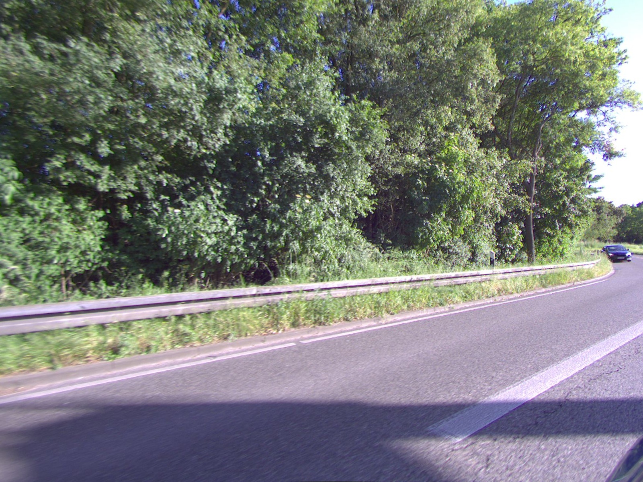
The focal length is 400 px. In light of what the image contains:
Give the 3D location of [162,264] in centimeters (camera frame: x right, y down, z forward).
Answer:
(-365, 52, 932)

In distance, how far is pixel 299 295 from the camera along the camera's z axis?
6.72 m

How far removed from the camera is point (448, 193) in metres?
13.1

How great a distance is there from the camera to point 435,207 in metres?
13.2

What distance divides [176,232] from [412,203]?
8843mm

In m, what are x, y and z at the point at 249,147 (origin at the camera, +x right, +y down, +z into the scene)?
(-1.83, -2.29, 10.18)

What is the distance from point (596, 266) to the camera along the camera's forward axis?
18673 millimetres

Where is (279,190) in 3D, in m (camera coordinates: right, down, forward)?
(-1.03, -1.21, 9.89)

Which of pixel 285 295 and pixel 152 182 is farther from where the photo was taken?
pixel 152 182

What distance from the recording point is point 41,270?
23.8ft

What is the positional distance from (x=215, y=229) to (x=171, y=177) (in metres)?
1.48

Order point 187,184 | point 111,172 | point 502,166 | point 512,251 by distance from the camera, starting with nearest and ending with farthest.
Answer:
point 111,172 → point 187,184 → point 502,166 → point 512,251

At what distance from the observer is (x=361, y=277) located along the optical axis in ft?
28.2

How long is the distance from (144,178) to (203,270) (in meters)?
2.36

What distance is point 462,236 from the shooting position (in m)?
16.8

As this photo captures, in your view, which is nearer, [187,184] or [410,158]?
[187,184]

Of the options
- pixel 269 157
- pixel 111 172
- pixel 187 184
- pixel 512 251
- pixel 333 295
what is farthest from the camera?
pixel 512 251

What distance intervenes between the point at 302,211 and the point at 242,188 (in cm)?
152

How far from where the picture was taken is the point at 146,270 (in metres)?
8.99

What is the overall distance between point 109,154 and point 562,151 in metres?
20.1

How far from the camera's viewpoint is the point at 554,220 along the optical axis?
22.4m

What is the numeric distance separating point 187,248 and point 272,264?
3.08m

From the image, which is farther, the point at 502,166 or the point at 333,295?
the point at 502,166
